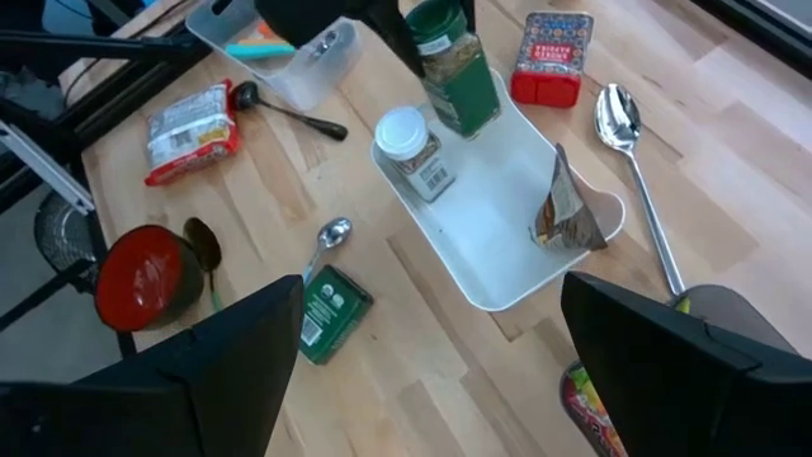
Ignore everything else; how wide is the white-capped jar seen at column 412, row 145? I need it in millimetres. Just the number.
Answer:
42
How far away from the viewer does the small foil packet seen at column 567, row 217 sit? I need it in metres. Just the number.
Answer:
0.323
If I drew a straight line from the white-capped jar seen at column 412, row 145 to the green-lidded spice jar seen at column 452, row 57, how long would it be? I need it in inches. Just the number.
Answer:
3.0
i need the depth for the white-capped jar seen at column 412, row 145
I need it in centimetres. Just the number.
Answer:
33.6
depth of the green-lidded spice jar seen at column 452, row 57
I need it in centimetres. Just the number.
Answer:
29.0
